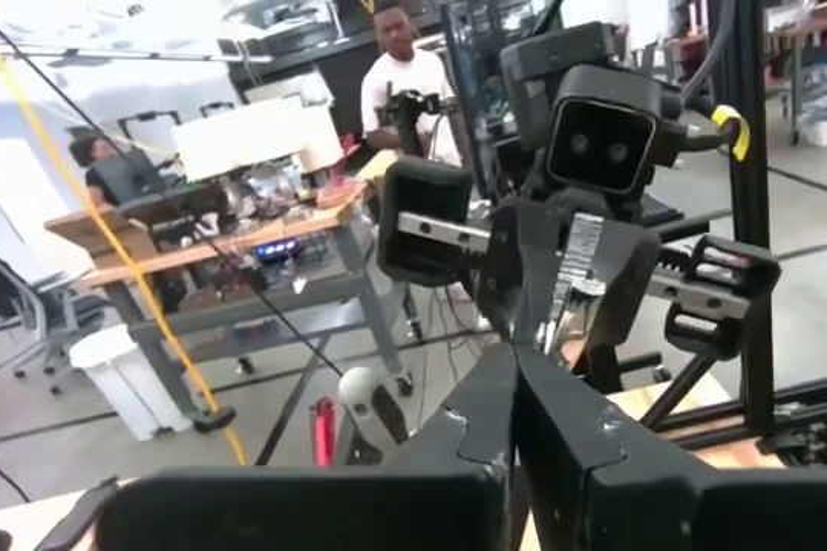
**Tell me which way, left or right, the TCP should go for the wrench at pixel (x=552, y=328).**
Relative to my fingers, the wrench at pixel (x=552, y=328) is on my right.

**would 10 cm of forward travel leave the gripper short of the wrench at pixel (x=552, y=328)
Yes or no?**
No.

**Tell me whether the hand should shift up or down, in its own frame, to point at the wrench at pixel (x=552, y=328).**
In the tool frame, pointing straight at the wrench at pixel (x=552, y=328) requires the gripper to move down.

